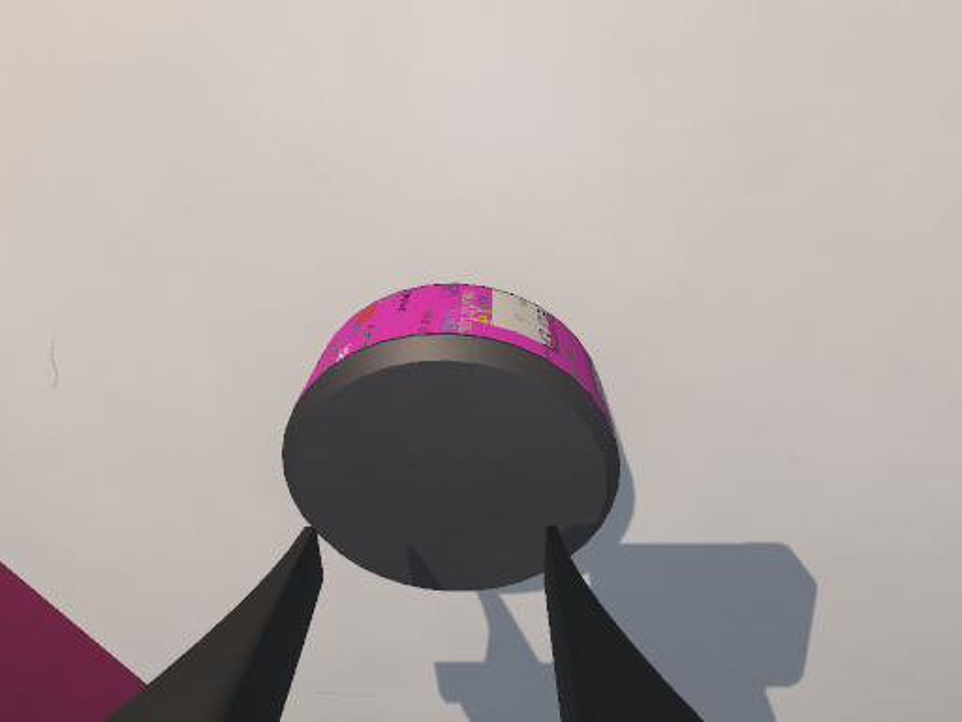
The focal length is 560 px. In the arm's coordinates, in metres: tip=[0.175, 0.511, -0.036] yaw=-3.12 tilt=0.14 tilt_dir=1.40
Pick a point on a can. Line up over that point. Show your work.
Can: at (451, 439)
Spot straight below the gripper: (444, 457)
Error right in the image ≈ 0.002 m
Error up in the image ≈ 0.006 m
Image right, in the arm's axes = (cos(yaw), sin(yaw)) = (cos(-3.12), sin(-3.12)) = (-1.000, -0.022)
Image up, in the arm's axes = (-sin(yaw), cos(yaw)) = (0.022, -1.000)
Move = error right × image right + error up × image up = 0.002 × (-1.000, -0.022) + 0.006 × (0.022, -1.000) = (-0.002, -0.006) m
New position = tip + move = (0.175, 0.511) + (-0.002, -0.006) = (0.173, 0.505) m
Length of the move = √((-0.002)² + (-0.006)²) = 0.006 m
Lined up before moving (within 0.02 m)? 0.006 < 0.02, so yes
